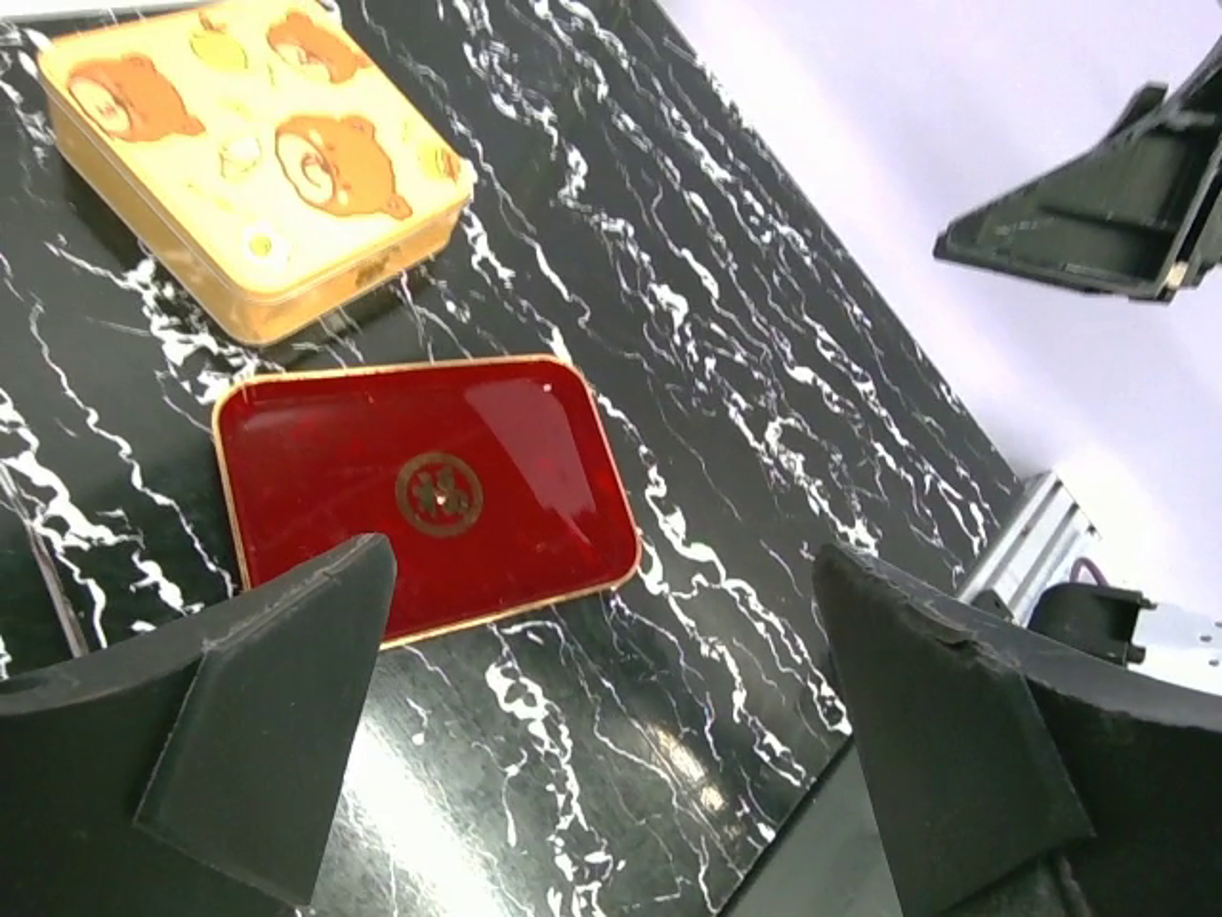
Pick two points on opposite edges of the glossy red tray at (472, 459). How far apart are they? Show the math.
Physical size ≈ 23.9 cm
Edge pixels: (232, 529), (609, 454)
Apparent size = √((609 − 232)² + (529 − 454)²) = 384 px
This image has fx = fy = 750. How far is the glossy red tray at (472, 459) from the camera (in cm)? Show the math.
Depth = focal length × physical size ÷ apparent size = 750 × 23.9 ÷ 384 = 46.7 cm
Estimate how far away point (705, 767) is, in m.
0.48
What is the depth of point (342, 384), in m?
0.45
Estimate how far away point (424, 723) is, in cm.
41.3
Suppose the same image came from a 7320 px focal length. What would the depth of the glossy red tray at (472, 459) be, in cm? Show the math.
Depth = focal length × physical size ÷ apparent size = 7320 × 23.9 ÷ 384 = 455.6 cm
